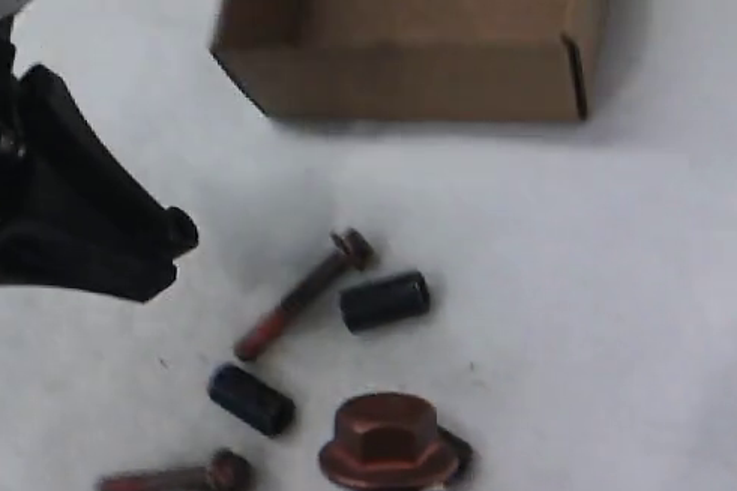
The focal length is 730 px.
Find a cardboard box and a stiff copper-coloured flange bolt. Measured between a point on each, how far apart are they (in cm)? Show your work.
Cardboard box: at (515, 60), depth: about 27.4 cm
Stiff copper-coloured flange bolt: at (224, 479), depth: about 29.6 cm
Gap across the image: about 19.6 cm
Depth gap = 29.6 - 27.4 = 2.2 cm
Straight-line distance = sqrt(gap across the image^2 + depth gap^2) = sqrt(19.6^2 + 2.2^2) = 19.7 cm
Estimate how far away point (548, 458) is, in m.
0.268
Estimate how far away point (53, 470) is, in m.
0.339
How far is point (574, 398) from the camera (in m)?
0.270
